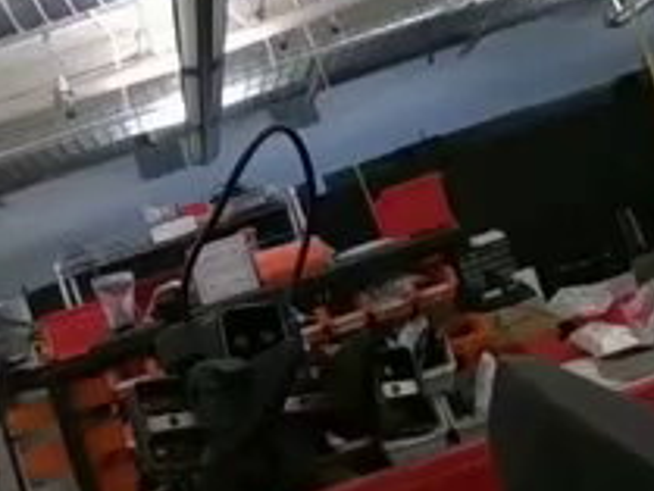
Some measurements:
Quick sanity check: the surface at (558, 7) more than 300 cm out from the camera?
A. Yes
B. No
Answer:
A. Yes
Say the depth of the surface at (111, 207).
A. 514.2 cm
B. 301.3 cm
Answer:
A. 514.2 cm
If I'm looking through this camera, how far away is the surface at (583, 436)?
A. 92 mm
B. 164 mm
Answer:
A. 92 mm
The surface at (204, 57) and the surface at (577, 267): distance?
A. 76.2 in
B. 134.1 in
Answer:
A. 76.2 in
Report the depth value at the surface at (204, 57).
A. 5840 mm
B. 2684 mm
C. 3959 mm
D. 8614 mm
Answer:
C. 3959 mm
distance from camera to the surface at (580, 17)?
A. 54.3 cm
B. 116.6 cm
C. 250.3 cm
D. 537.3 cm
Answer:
D. 537.3 cm
